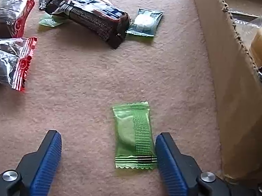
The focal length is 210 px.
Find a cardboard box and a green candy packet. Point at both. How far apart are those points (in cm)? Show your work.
Cardboard box: pixel (237, 85), depth ≈ 9.1 cm
Green candy packet: pixel (134, 135), depth ≈ 12.5 cm
Difference in the image plane ≈ 5.8 cm
Depth difference = 12.5 - 9.1 = 3.4 cm
Distance = sqrt(difference in the image plane^2 + depth difference^2) = sqrt(5.8^2 + 3.4^2) = 6.7 cm
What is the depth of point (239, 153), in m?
0.09
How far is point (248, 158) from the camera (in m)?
0.08
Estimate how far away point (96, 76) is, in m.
0.16
